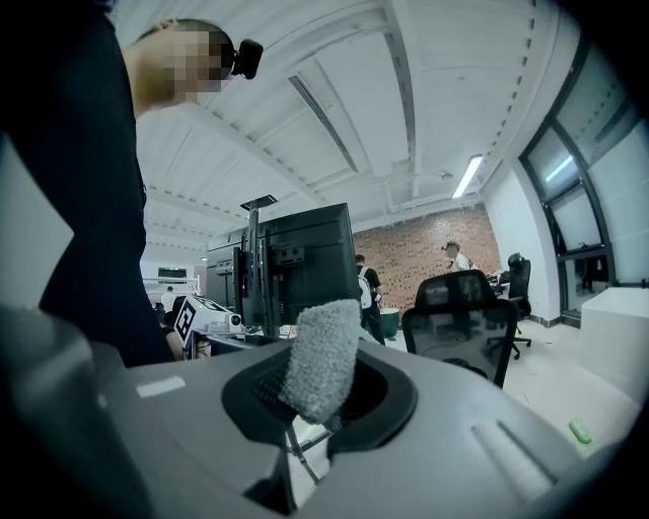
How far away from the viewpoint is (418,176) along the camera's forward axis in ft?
6.955

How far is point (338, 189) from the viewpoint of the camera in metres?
2.643

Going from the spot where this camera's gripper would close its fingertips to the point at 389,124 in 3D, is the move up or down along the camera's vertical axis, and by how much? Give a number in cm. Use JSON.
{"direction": "up", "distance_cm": 139.6}

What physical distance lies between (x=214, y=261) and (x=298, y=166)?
1745 mm

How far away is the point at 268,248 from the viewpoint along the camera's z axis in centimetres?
81.2

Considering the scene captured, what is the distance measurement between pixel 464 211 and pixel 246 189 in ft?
14.854

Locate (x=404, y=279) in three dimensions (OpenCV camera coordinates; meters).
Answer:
(1.744, 0.455, 3.223)

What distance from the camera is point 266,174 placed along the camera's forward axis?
2.054 meters

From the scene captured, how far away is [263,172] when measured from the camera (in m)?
1.998

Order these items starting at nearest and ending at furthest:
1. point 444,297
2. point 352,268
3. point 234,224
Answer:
point 444,297 → point 352,268 → point 234,224

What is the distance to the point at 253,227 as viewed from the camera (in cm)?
88.1

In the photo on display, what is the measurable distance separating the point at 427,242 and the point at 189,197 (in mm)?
4847

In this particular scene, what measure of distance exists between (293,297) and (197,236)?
13.570 feet

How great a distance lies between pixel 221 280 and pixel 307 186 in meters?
2.072

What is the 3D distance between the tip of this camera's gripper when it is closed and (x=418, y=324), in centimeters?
76.9

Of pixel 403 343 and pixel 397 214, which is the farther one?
pixel 397 214

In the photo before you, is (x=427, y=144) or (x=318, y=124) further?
(x=427, y=144)

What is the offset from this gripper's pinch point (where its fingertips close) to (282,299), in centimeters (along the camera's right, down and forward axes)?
(-25.0, 18.1, 74.4)

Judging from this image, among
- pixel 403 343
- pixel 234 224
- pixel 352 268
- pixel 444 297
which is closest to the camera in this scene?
pixel 444 297

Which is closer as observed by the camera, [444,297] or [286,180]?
[444,297]

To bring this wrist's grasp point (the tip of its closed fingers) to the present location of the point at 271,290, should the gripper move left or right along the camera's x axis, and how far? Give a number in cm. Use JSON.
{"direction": "left", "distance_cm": 28.9}

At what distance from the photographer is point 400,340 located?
2.581 meters

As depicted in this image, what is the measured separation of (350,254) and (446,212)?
138.33 inches

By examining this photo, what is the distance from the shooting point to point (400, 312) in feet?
10.364

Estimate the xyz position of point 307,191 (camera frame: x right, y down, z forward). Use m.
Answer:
(-0.322, -1.154, 2.452)

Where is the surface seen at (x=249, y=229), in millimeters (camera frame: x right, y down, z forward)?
(-478, -184, 885)

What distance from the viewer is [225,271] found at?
89.7cm
